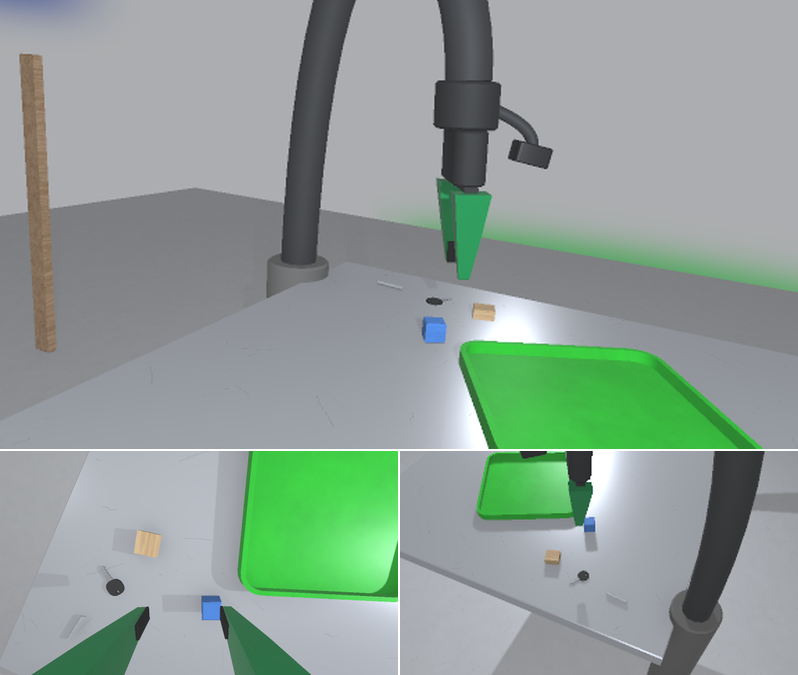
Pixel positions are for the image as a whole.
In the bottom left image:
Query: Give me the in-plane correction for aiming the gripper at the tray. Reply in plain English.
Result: 0.161 metres to the right and 0.072 metres up, then it's aligned.
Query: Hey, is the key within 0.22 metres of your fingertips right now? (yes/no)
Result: yes
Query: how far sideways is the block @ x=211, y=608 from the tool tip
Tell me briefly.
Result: 0.027 metres to the right, roughly.
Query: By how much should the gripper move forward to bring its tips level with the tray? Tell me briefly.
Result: 0.075 metres in the pointing direction.
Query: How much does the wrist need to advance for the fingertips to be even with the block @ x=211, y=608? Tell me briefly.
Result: About 0.051 metres along the axis.
